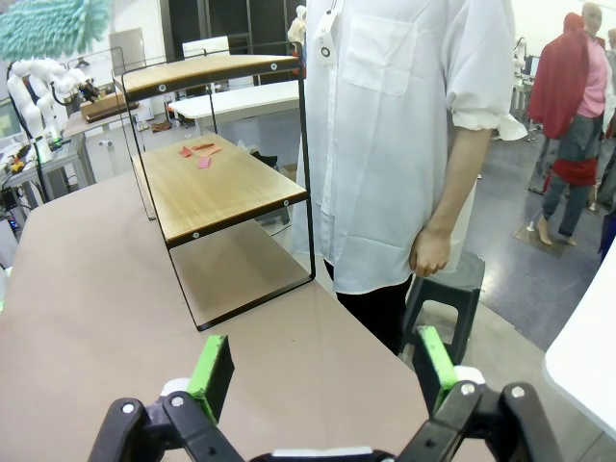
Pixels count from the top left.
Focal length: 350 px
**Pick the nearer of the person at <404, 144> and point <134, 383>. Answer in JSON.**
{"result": "point <134, 383>"}

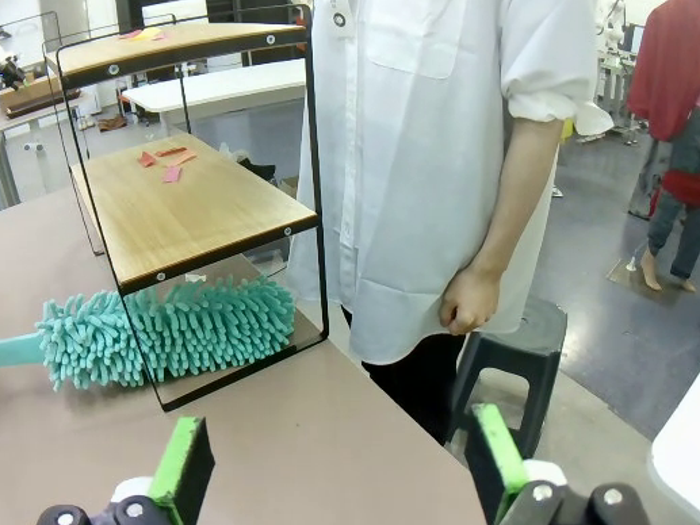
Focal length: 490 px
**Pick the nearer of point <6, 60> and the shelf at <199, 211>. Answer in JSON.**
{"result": "shelf at <199, 211>"}

